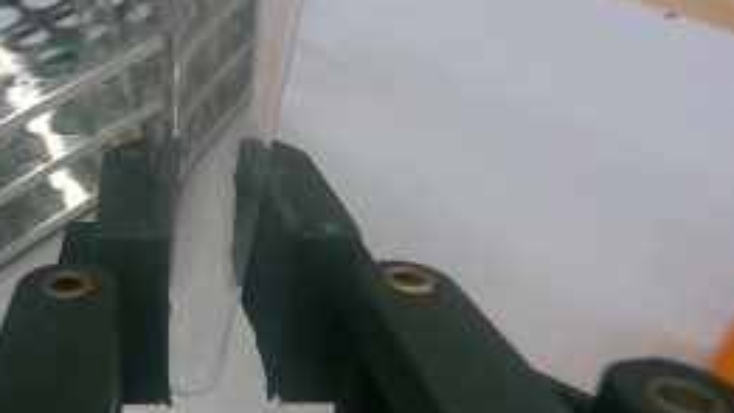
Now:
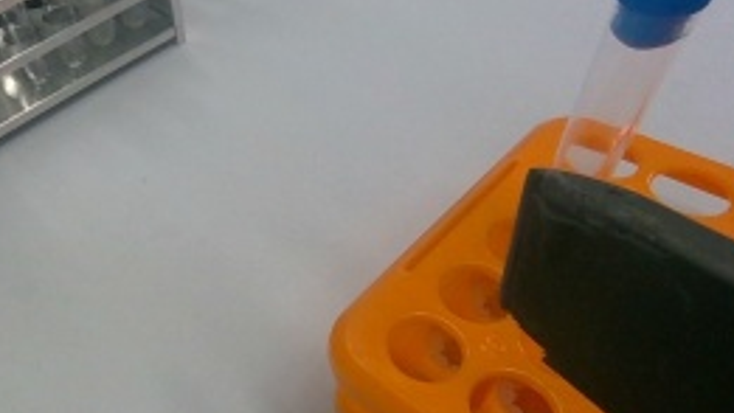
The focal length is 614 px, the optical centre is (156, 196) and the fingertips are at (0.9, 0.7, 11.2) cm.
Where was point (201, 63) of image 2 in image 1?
[299, 128]
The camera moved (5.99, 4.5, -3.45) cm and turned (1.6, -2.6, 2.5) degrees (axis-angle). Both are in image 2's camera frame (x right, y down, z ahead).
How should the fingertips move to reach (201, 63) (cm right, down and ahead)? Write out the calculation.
Same point in image 1: (299, 128)
Lens distortion: small
Corrected for the turn = (299, 128) rotated by (-1.6, 2.6, -2.5) degrees = (325, 138)
Shift in x = 325 - 201 = 124 px
Pixels from centre = 325 - 156 = 169 px
Depth = (focal length × move right - pixels from centre × move ahead) / shift = (614 × 5.99 - 169 × (-3.45)) / 124 = (3677.86 - (-583.05)) / 124 = 4260.91 / 124 = 34.4 cm
Right of the camera = (x - centre x) × depth / focal length = (201 - 156) × 34.4 / 614 = 2.5 cm
Down from the camera = (y - centre y) × depth / focal length = (63 - 196) × 34.4 / 614 = -7.5 cm
From the fingertips = (right, down, depth) - fingertips = (2.5, -7.5, 34.4) - (0.9, 0.7, 11.2) = (1.6, -8.2, 23.2) cm
Is that point where the fingertips would close? no
